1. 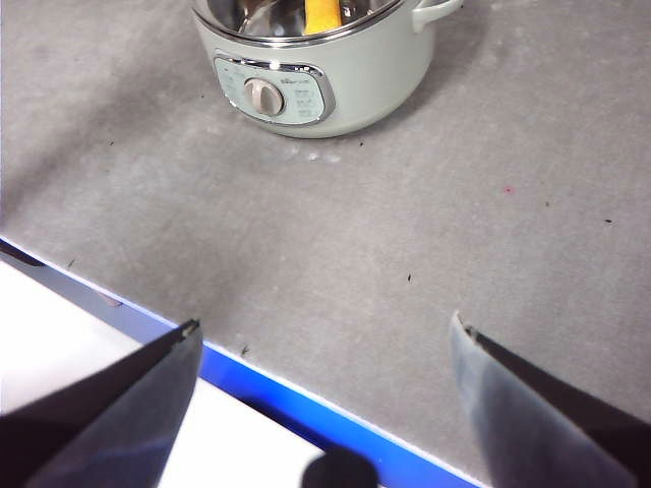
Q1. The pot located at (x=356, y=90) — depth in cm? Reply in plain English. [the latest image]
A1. 42.7 centimetres from the camera.

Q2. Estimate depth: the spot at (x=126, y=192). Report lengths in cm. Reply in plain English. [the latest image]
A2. 51.0 centimetres, roughly.

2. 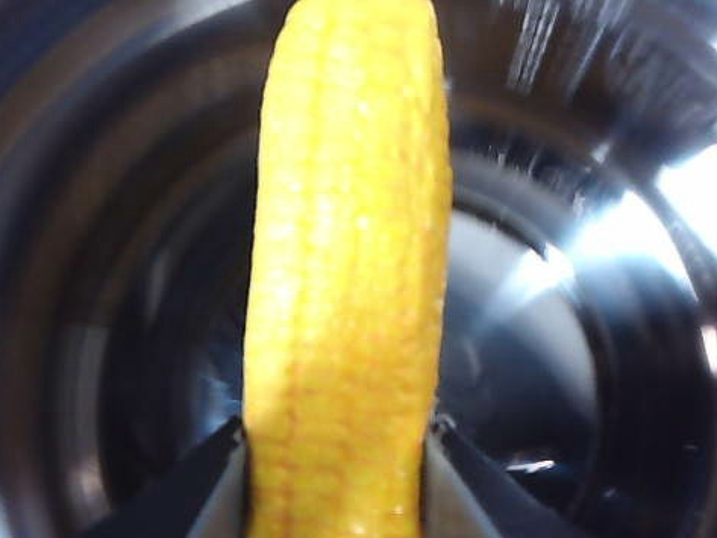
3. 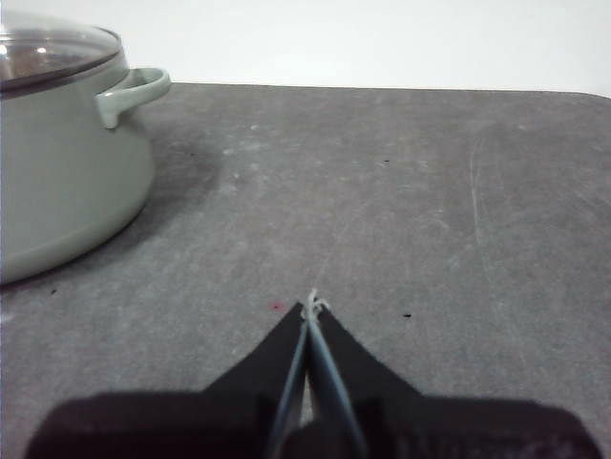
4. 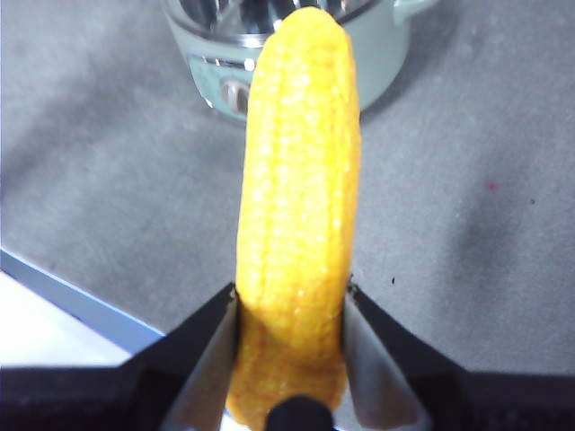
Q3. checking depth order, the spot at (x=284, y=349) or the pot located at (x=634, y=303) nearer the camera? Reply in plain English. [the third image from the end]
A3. The spot at (x=284, y=349) is the nearer one.

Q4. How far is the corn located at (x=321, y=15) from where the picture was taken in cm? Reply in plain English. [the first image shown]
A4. Its depth is about 49.4 centimetres.

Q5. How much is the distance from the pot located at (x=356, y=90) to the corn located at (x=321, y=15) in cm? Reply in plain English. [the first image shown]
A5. I get 12.7 centimetres.

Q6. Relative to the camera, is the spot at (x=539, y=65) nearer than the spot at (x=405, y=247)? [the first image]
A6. No.

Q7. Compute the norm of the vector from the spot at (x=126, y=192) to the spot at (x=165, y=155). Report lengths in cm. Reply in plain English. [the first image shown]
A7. About 6.1 centimetres, straight-line.

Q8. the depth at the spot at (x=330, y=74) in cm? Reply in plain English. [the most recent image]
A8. 11.5 centimetres from the camera.

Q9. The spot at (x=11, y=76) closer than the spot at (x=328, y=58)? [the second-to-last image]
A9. Yes.

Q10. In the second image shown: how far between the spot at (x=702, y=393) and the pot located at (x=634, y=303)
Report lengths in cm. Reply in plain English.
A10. About 3.5 centimetres apart.

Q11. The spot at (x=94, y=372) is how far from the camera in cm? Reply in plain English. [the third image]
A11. 24.8 centimetres.

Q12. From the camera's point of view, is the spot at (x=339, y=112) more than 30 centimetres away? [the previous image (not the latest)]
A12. Yes.

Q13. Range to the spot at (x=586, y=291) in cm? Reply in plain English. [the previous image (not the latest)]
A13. Depth: 30.6 centimetres.

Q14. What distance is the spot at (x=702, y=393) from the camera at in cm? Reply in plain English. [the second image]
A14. It's about 21.9 centimetres away.

